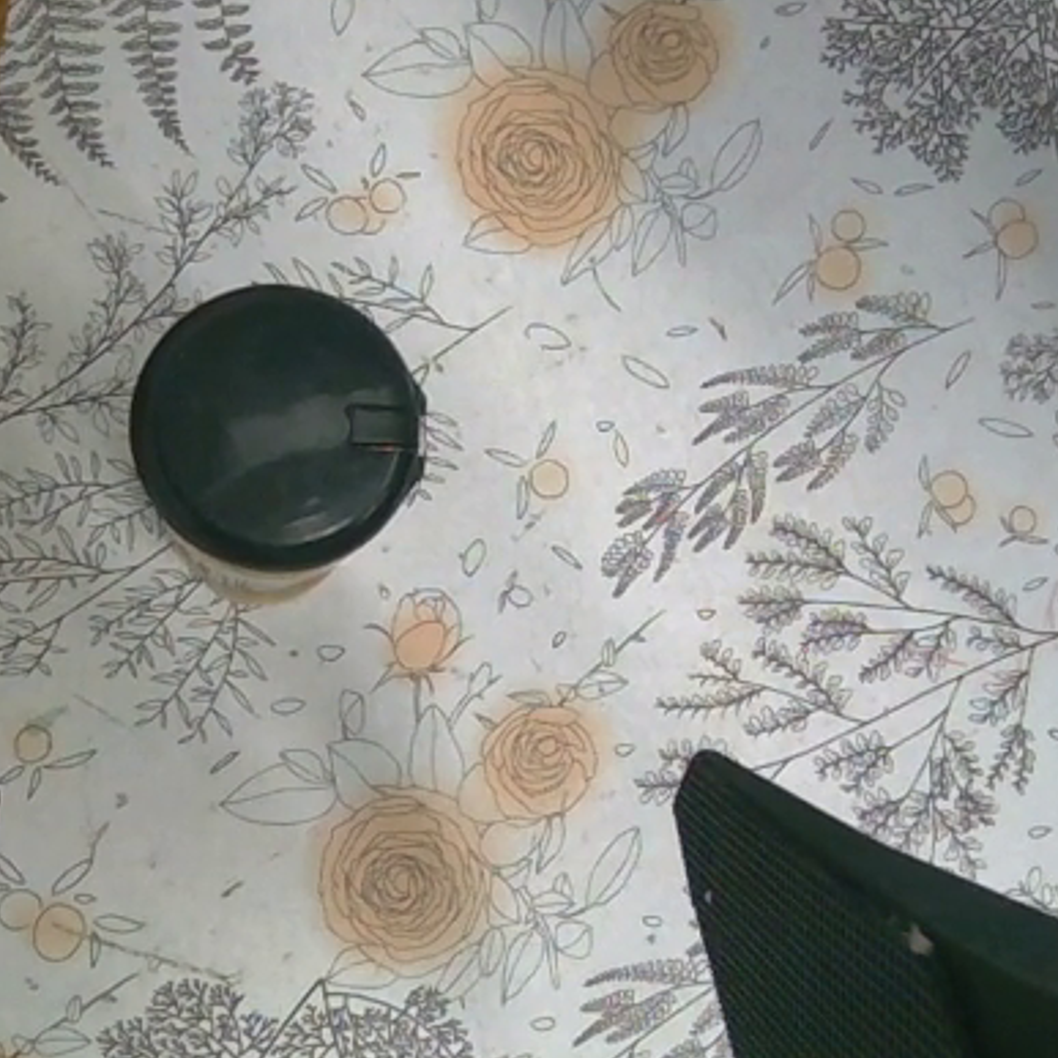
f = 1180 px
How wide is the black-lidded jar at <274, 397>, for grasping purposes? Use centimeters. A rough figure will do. 4 cm
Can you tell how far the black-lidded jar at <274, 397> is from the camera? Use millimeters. 163 mm
